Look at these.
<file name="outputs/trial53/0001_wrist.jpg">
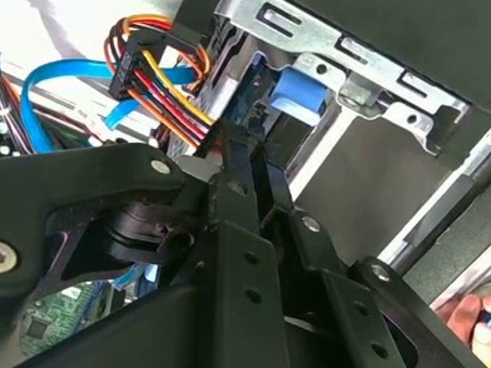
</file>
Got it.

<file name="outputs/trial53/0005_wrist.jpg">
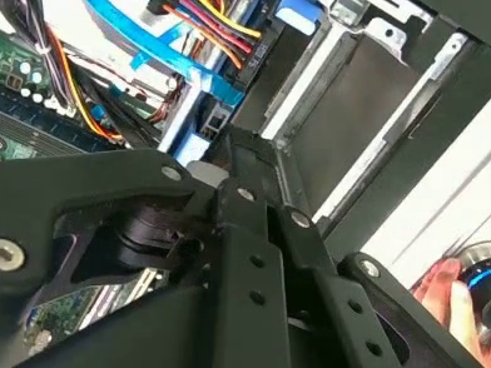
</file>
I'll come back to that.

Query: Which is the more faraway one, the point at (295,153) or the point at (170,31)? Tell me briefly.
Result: The point at (295,153), I'd say.
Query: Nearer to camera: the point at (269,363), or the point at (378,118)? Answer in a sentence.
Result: The point at (269,363) is closer.
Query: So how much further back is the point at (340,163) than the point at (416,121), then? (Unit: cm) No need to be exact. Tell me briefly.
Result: Close to 7cm.
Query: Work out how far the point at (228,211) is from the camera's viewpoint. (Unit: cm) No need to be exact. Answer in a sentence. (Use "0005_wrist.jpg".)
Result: Its depth is about 11cm.
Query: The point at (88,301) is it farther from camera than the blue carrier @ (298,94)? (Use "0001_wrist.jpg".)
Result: yes
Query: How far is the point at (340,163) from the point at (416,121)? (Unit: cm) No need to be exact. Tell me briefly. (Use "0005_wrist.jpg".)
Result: About 7cm.
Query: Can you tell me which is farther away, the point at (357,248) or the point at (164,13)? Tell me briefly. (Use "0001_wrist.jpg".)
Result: The point at (164,13), by depth.
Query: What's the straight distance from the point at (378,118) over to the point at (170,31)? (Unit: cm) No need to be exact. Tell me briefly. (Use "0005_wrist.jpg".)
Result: Around 13cm.
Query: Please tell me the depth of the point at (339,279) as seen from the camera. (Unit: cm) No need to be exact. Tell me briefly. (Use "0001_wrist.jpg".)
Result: 10cm or so.
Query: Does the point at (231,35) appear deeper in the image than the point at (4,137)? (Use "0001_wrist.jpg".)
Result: no
